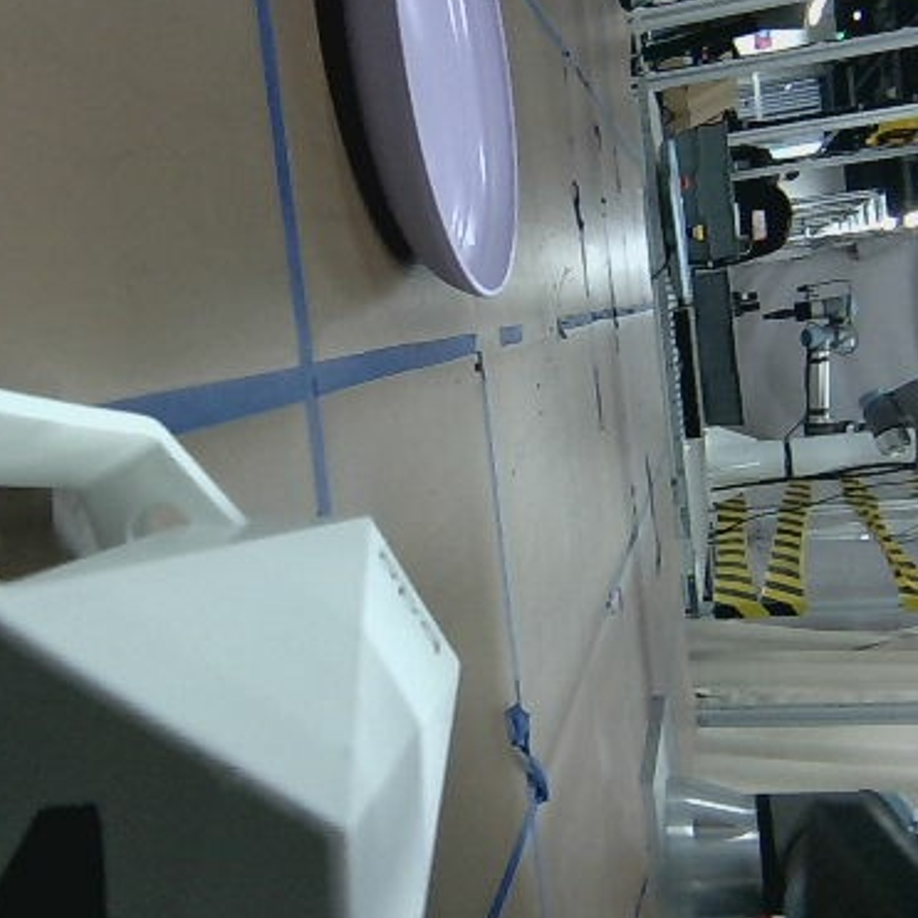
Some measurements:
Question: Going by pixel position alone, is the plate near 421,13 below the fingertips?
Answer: No.

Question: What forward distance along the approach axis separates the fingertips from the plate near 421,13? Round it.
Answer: 35 cm or so.

